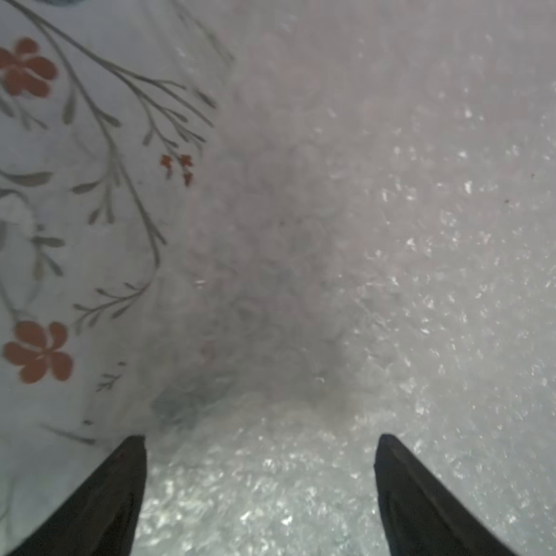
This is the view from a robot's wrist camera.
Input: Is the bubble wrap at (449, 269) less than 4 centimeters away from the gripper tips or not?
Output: nope
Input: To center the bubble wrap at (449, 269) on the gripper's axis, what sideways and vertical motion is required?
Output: 7.6 centimeters right; 3.0 centimeters up
